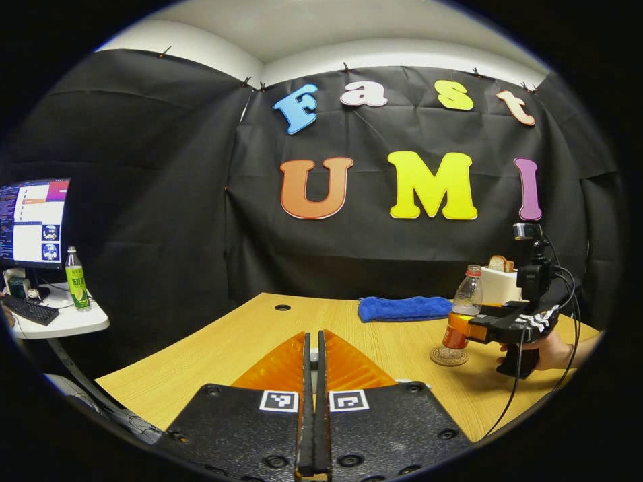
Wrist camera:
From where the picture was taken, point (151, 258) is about 593 millimeters away.
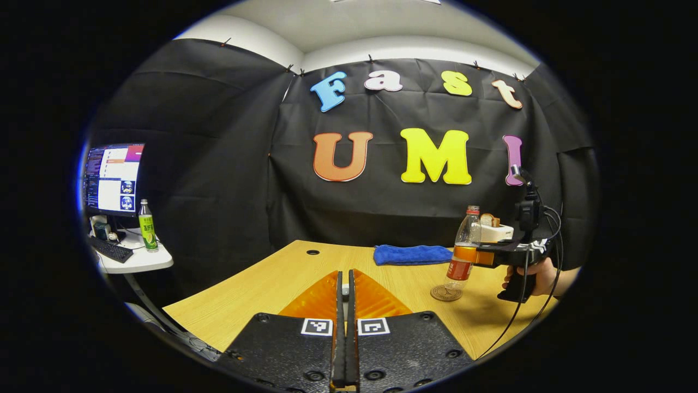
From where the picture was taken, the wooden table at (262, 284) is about 346 millimeters away.
